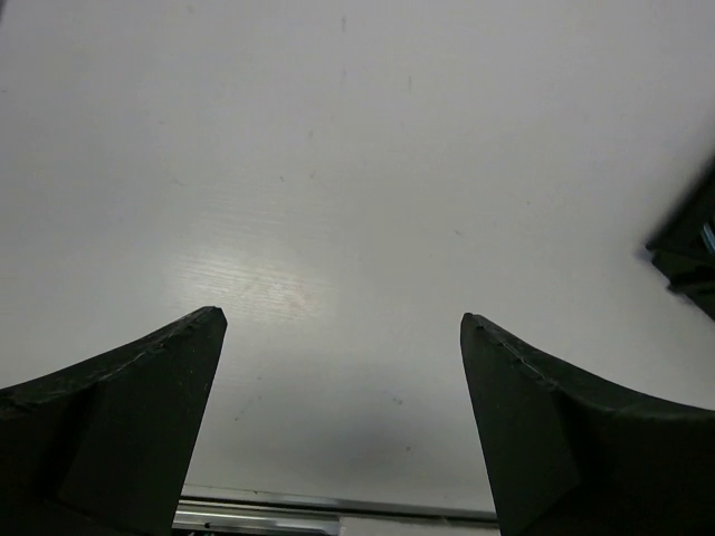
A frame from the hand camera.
Checking: how far is point (x=344, y=155) from my camera right now (metres)?
Close to 0.400 meters.

Could you work out the distance between point (x=344, y=155) and point (x=498, y=356) (metres)?
Around 0.320 meters, point to point.

Give the depth of point (x=533, y=158) relative to the camera. Give it in metres.
About 0.425 meters from the camera.

From the camera's point of view, is point (x=498, y=356) or point (x=192, y=101) farther away?
I'd go with point (x=192, y=101).

What depth would a depth sensor at the camera report for point (x=181, y=202) (metres)?
0.375 meters.

If I'm looking through this camera, how far away is point (x=531, y=273) (metres)?
Estimated at 0.406 meters.

How far is point (x=55, y=84) from where the picture was taken (metres)?
The depth is 0.377 meters.

What distance is there between point (x=533, y=158) and point (x=531, y=273) (metres)?
Close to 0.114 meters.

